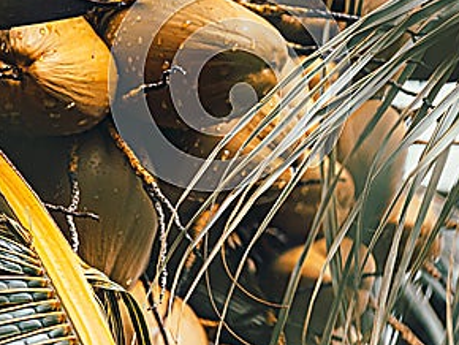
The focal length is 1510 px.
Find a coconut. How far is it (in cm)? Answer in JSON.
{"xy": [195, 51], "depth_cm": 170.0}
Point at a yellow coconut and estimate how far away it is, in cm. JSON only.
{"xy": [91, 198], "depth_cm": 170.5}
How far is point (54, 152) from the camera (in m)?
1.711
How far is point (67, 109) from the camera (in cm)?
164.2
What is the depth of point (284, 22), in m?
1.835
